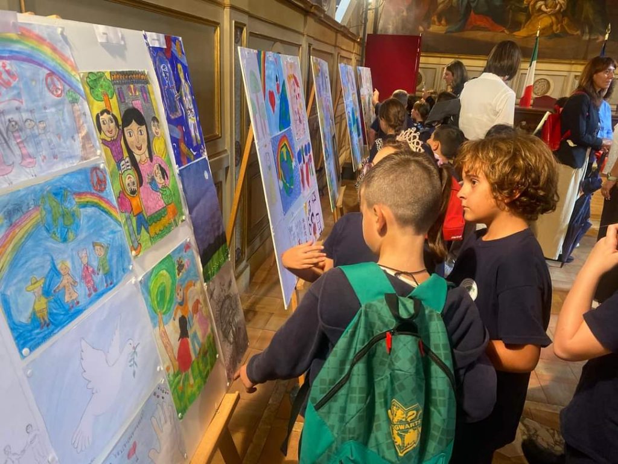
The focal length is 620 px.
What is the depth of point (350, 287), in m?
1.039
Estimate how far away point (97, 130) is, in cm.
105.3
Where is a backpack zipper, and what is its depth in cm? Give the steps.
Position in the image: (367, 350)
Edge pixels: (315, 404), (430, 350)
Size in pixels = √((430 − 315)² + (404 − 350)²) = 127 px
True size ≈ 21.0 cm
Depth = focal length × true size / size in pixels = 620 × 21.0 / 127 = 102.5 cm
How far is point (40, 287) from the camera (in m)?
0.890
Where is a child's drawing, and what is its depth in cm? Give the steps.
Position in the image: (134, 154)
Edge pixels: (112, 71), (157, 240)
Size in pixels = √((157 − 112)² + (240 − 71)²) = 175 px
True size ≈ 32.4 cm
Depth = focal length × true size / size in pixels = 620 × 32.4 / 175 = 114.8 cm
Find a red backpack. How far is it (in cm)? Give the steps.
Position in the image: (454, 214)
Edge pixels: (452, 240), (454, 177)
Size in pixels = √((454 − 452)² + (240 − 177)²) = 63 px
True size ≈ 19.6 cm
Depth = focal length × true size / size in pixels = 620 × 19.6 / 63 = 192.9 cm
